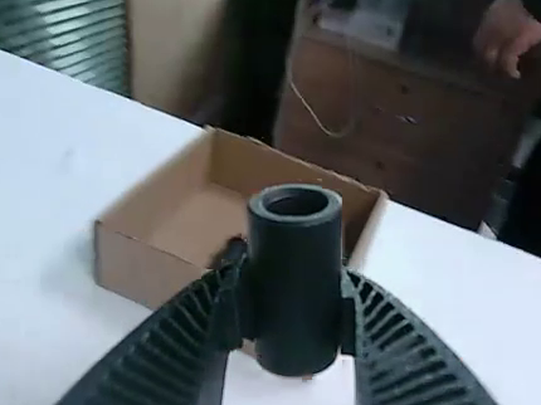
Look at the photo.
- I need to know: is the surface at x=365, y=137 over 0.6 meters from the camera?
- yes
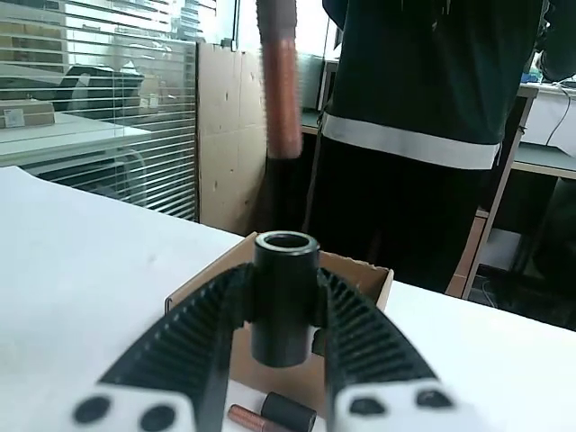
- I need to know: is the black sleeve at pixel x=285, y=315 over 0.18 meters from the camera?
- no
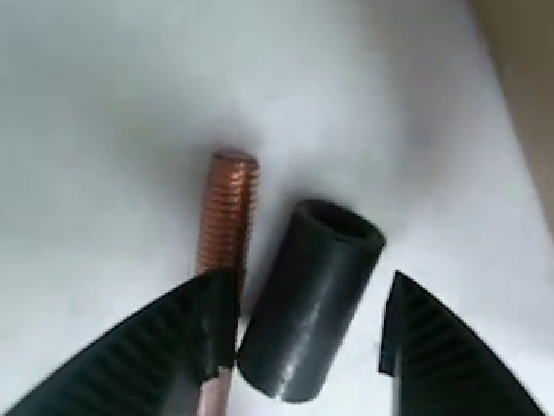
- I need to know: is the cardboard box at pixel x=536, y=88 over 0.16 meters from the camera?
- no
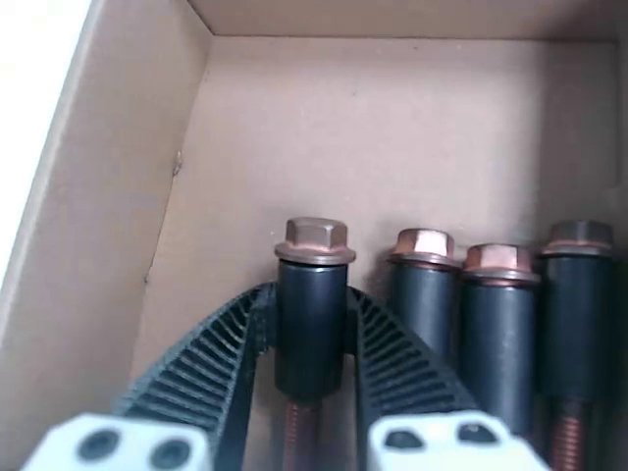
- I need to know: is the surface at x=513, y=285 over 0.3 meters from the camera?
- no
